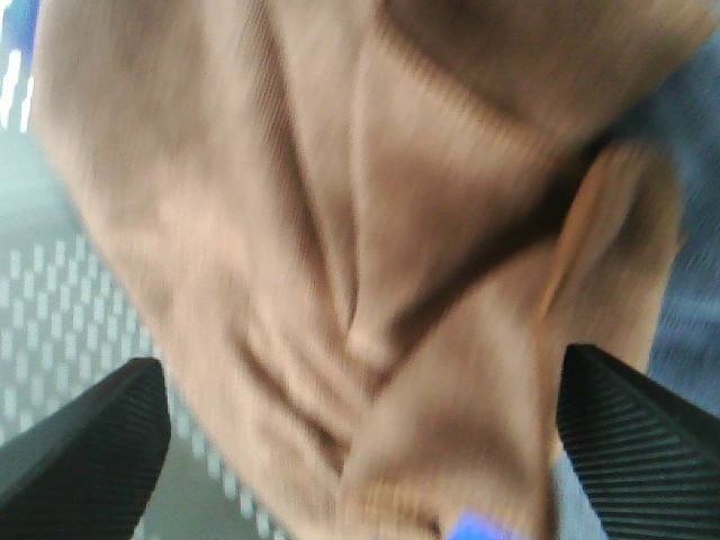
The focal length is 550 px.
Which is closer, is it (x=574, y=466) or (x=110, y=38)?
(x=574, y=466)

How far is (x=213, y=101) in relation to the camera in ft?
0.644

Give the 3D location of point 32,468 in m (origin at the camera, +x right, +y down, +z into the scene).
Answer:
(-0.044, 0.030, 0.076)

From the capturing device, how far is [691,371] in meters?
0.161

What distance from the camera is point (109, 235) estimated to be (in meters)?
0.238

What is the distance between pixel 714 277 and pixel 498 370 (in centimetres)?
7.7

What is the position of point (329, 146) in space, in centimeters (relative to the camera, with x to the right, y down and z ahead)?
(-0.9, -3.0, 16.8)

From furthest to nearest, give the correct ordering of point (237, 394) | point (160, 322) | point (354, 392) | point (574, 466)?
1. point (160, 322)
2. point (237, 394)
3. point (354, 392)
4. point (574, 466)

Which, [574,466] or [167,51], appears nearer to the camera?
[574,466]

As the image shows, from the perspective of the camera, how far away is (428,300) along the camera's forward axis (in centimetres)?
16.2

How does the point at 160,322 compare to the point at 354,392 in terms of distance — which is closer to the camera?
the point at 354,392

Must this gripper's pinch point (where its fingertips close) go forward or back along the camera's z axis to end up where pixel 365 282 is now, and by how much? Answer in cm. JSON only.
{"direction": "forward", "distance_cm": 4.6}

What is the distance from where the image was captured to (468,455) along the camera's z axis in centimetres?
12.3

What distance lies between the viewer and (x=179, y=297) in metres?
0.236

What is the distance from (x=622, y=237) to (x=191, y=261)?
0.166m

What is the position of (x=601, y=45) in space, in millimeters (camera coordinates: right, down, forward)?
(57, -47, 130)

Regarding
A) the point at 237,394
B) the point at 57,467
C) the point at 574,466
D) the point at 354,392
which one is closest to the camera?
the point at 57,467

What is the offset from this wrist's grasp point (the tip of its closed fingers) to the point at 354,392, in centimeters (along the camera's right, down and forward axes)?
(-0.1, 1.8, 6.9)

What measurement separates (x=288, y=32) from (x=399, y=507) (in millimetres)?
135

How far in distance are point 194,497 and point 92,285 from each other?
10.2 centimetres

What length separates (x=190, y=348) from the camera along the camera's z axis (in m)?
0.230

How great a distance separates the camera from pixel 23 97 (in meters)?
0.241

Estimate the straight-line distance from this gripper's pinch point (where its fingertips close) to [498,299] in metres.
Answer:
0.038

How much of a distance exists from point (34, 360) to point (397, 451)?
0.159m

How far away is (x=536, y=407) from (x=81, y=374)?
187 mm

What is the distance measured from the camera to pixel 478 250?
158mm

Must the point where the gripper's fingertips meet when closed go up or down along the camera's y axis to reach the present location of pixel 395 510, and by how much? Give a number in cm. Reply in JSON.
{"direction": "down", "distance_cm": 3.4}
